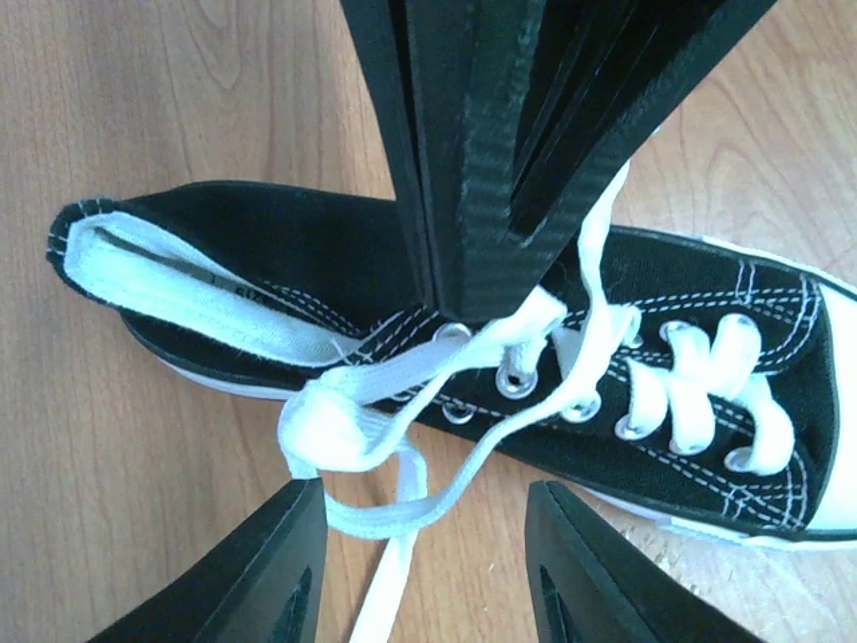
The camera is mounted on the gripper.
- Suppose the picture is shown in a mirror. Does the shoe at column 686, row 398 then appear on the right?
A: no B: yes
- A
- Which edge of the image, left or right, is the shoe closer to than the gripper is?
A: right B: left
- A
